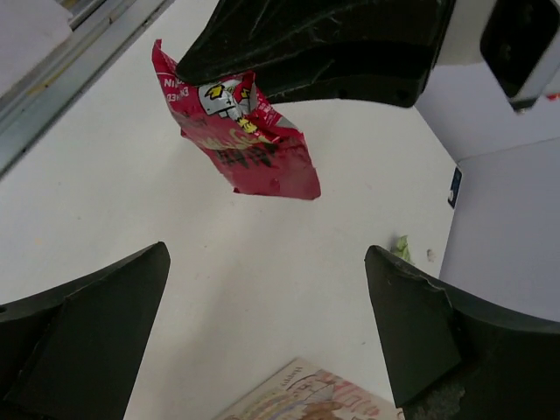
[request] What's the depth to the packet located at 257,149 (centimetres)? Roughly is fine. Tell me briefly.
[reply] 17 cm.
